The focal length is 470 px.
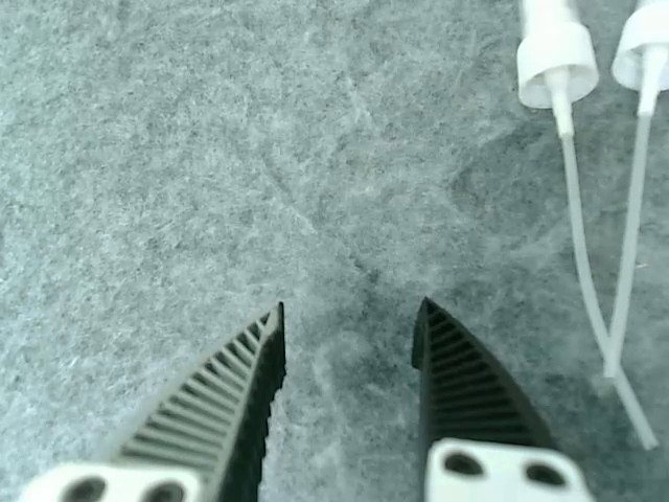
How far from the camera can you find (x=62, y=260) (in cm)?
16.7

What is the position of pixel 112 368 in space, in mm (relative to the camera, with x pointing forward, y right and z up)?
(156, -73, -37)

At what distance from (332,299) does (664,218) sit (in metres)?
0.099

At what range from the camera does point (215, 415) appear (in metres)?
0.089

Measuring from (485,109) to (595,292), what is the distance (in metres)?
0.065

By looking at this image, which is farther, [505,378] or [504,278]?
[504,278]

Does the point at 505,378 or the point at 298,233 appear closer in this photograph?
the point at 505,378

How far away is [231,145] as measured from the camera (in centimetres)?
16.4

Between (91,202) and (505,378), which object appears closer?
(505,378)

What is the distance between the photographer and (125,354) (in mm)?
156

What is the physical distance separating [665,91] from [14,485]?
0.242 meters

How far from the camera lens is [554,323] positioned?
135mm

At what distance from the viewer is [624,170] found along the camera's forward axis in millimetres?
141

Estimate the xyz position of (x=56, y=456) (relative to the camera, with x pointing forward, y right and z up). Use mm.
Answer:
(153, -90, -65)

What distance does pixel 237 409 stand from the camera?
0.297ft

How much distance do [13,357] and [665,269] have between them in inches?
8.18

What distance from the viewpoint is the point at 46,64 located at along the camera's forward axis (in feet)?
0.614

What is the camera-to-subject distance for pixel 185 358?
0.498ft

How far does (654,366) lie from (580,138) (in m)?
0.069

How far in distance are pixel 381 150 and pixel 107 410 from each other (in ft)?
0.403

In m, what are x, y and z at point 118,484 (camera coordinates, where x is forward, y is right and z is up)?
(0.071, -0.032, -0.034)
